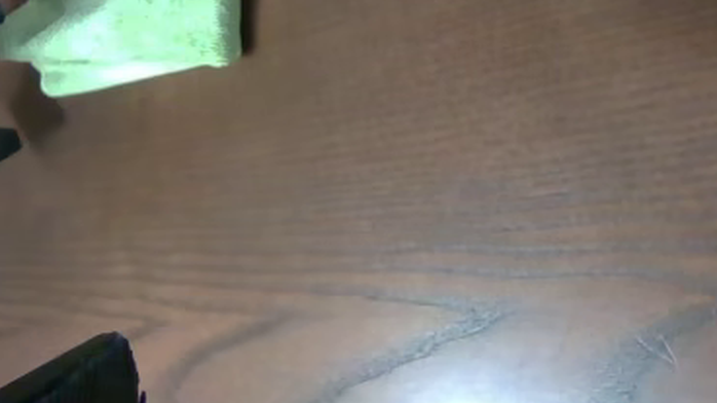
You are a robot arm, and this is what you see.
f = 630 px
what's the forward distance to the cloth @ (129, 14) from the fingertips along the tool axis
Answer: 0.261 m from the fingertips.
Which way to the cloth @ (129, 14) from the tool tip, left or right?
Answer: The answer is left.
